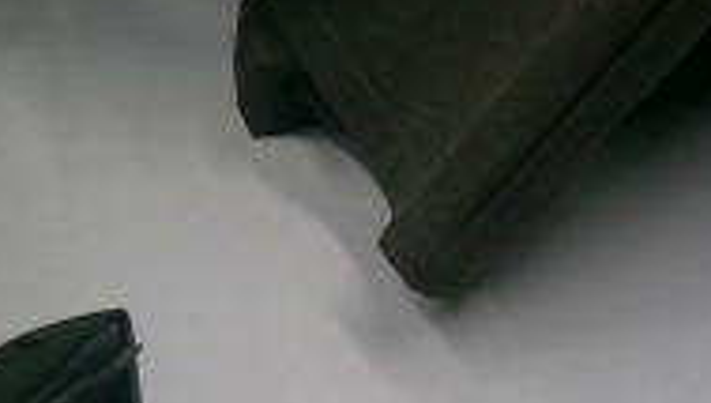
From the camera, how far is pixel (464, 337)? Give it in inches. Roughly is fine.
The depth is 7 inches.

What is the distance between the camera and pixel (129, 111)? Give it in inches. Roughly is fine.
It's about 10 inches away.

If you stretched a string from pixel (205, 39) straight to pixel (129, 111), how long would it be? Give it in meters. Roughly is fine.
0.04 meters

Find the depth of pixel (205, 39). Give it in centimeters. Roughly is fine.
Close to 28 centimeters.

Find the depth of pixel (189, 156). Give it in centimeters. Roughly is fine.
23 centimeters or so.

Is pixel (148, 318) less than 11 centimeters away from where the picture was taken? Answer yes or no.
no

